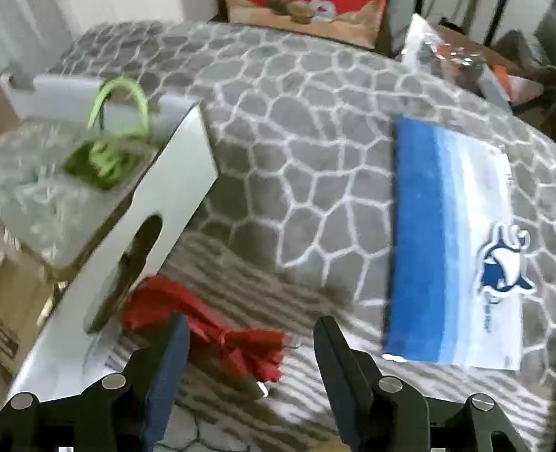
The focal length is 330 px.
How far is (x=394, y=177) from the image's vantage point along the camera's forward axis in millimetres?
208

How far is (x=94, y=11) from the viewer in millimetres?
356

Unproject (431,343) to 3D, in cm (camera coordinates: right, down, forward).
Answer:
(8.5, 6.3, 15.6)

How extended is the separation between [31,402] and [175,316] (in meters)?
0.056

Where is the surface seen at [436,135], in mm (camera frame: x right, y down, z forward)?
(122, -69, 222)

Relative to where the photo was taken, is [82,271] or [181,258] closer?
[82,271]

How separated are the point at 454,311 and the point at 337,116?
0.158 meters

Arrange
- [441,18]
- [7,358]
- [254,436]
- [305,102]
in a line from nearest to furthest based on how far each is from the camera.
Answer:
1. [7,358]
2. [254,436]
3. [305,102]
4. [441,18]

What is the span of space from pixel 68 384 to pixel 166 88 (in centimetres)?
24.0

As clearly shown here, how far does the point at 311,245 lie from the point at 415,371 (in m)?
0.093

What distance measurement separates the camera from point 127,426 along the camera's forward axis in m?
0.059

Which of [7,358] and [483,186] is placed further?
[483,186]

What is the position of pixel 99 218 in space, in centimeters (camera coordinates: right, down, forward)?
(-7.6, -0.4, 12.3)

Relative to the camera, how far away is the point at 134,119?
0.582 feet

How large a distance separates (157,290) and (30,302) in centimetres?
6.4

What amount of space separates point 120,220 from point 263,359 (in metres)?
0.091

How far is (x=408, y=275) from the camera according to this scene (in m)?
0.174

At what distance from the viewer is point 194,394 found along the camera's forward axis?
145 mm

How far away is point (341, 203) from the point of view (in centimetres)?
19.9

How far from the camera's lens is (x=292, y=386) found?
149 mm

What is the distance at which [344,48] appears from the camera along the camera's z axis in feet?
0.902

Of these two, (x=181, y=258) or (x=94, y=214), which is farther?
(x=181, y=258)

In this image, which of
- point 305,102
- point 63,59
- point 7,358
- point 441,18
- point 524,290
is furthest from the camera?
point 441,18
